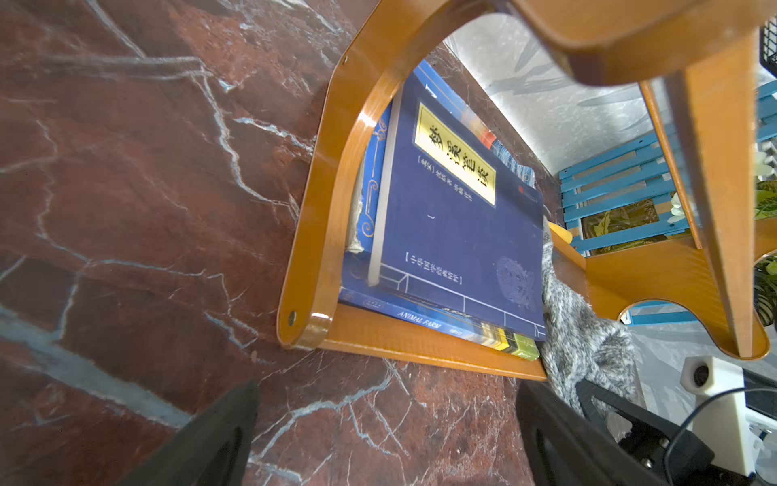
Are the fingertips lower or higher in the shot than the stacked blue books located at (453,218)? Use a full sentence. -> The fingertips are lower in the shot.
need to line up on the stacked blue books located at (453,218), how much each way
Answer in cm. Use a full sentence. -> Centering the claw on the stacked blue books located at (453,218) means moving it 4.3 cm right and 2.1 cm up.
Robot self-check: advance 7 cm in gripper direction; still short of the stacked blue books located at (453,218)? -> Yes.
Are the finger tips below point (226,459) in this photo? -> No.
